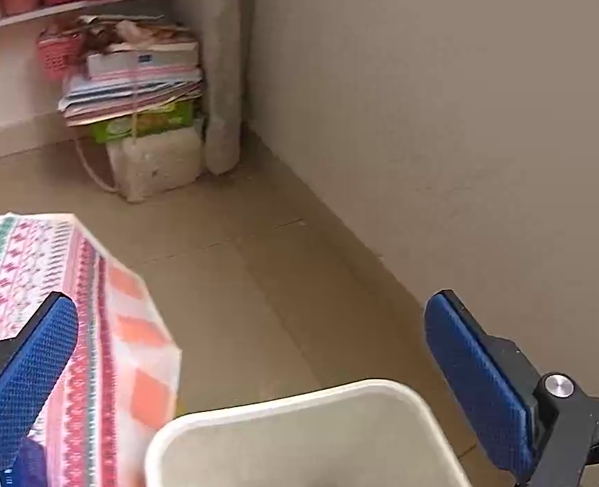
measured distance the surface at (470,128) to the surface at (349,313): 39.1 cm
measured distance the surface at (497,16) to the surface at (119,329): 54.7 cm
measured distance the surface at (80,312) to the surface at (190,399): 26.3 cm
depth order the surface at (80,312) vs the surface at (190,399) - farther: the surface at (190,399)
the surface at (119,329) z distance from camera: 44.5 cm
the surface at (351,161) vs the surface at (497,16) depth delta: 34.0 cm
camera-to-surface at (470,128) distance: 48.2 cm
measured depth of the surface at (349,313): 74.9 cm
